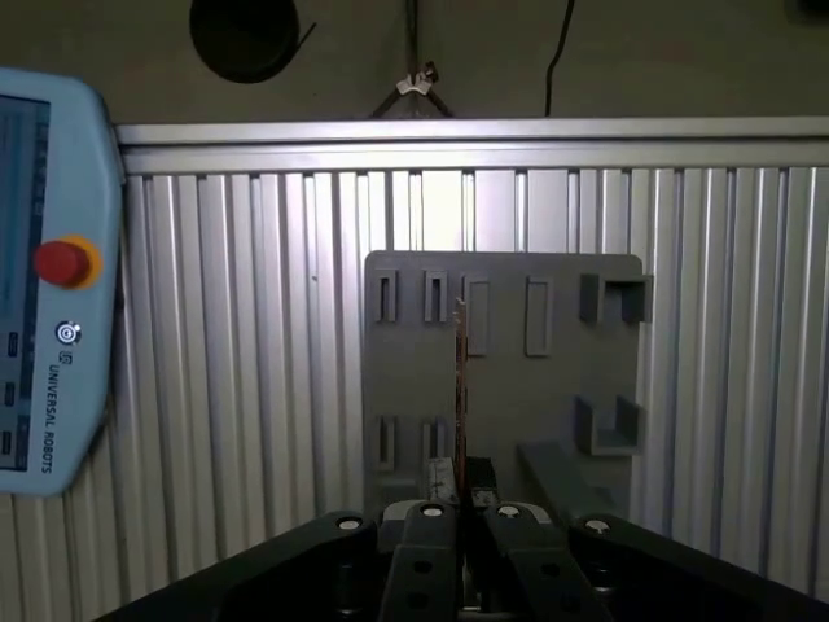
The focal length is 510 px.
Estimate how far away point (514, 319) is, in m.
0.379
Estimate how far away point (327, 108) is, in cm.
117.4
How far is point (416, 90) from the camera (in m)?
0.849
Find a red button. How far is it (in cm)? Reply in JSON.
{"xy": [61, 262], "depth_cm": 33.0}
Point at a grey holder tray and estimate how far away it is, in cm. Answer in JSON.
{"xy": [518, 390], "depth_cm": 38.6}
